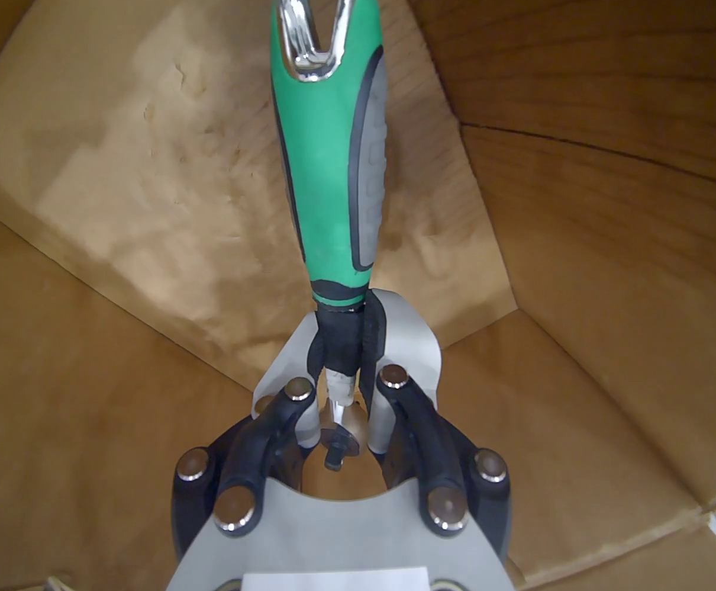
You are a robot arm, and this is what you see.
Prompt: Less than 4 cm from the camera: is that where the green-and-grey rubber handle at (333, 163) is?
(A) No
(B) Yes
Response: A

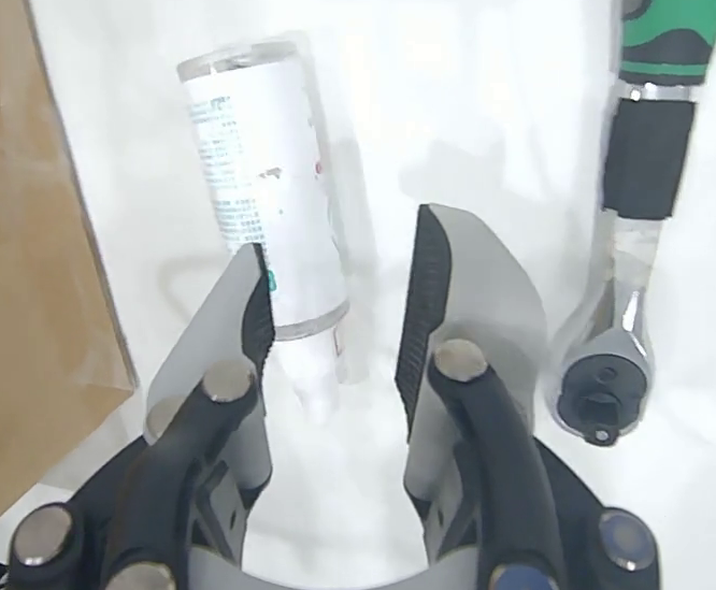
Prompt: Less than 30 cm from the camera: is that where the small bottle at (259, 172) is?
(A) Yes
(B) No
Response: A

